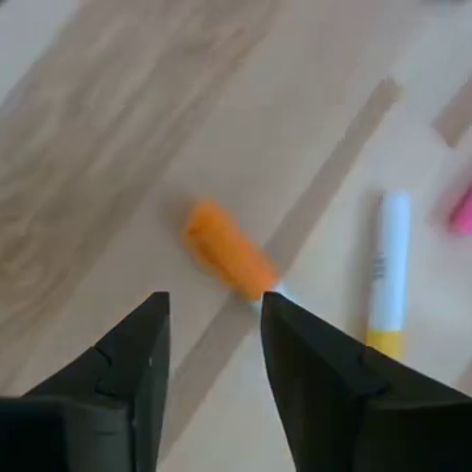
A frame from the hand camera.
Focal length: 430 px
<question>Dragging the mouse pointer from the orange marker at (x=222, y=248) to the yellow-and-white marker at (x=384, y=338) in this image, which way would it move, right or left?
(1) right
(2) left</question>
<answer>1</answer>
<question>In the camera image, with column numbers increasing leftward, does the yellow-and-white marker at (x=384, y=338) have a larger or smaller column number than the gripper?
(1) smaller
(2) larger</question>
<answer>1</answer>
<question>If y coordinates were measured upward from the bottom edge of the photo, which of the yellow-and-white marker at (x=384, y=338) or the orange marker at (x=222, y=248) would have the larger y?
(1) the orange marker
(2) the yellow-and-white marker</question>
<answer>1</answer>
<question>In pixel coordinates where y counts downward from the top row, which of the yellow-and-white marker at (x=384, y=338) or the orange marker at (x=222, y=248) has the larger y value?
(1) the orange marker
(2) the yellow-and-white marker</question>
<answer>2</answer>
